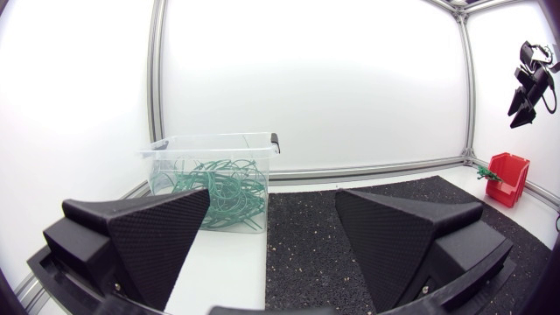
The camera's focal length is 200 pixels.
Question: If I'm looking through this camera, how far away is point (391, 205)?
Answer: ~2.4 inches

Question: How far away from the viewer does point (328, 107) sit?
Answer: ~23.9 inches

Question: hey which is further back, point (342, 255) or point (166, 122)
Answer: point (166, 122)

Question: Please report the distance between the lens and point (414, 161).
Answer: ~24.8 inches

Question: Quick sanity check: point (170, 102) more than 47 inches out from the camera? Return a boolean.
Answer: false

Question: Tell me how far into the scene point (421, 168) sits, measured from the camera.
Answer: ~23.8 inches

